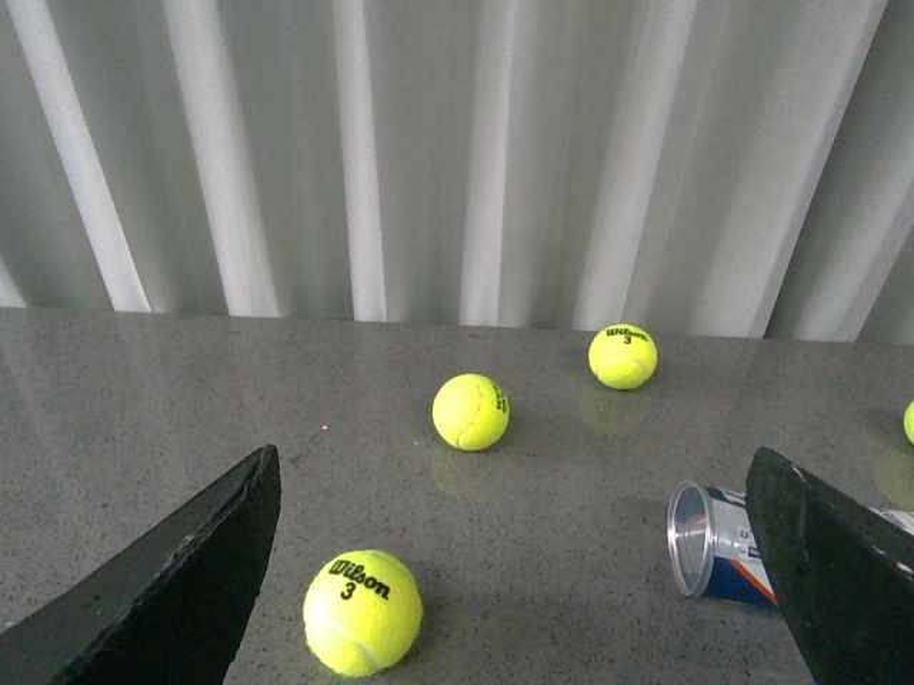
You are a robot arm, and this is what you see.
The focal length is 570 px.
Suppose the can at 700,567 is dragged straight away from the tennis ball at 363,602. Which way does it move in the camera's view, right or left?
right

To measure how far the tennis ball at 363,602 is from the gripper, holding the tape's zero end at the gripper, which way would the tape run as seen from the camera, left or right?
left

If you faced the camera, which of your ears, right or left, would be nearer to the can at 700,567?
left

